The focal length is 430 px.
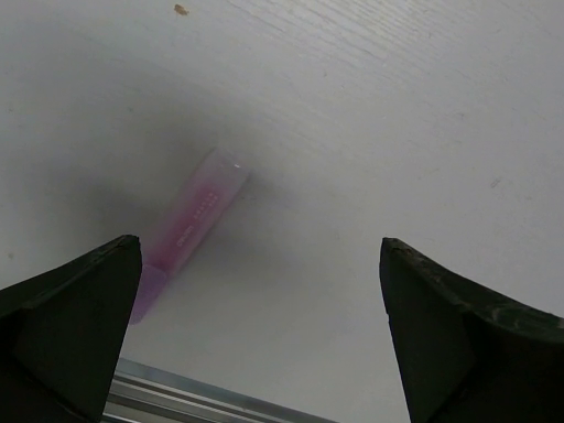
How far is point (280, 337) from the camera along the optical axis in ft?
0.92

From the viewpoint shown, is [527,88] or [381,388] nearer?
[527,88]

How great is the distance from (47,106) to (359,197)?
171 millimetres

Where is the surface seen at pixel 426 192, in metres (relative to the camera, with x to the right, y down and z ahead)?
(0.084, -0.011, 0.253)

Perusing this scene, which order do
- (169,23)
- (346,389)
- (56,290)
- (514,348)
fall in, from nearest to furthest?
(514,348)
(56,290)
(169,23)
(346,389)

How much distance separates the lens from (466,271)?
0.908ft

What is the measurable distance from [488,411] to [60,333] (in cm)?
8.8

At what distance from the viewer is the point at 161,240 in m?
0.23

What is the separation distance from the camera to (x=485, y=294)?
93 millimetres

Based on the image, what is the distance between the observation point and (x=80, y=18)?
196mm

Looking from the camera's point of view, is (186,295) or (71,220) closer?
(71,220)

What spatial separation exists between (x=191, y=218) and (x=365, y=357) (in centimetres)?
15.6

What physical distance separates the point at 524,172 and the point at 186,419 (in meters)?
0.28

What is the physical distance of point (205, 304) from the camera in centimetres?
26.5

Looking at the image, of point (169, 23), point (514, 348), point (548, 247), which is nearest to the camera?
point (514, 348)

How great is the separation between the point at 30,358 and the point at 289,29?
18.0 centimetres

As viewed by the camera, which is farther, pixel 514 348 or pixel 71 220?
pixel 71 220

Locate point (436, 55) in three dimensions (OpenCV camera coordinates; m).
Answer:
(0.080, -0.081, 0.223)

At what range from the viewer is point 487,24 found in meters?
0.22

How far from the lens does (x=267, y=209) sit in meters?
0.24

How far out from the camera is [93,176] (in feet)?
0.74

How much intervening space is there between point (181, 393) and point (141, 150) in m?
0.17

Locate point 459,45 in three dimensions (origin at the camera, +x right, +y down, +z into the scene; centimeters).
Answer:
(9.2, -8.6, 22.2)
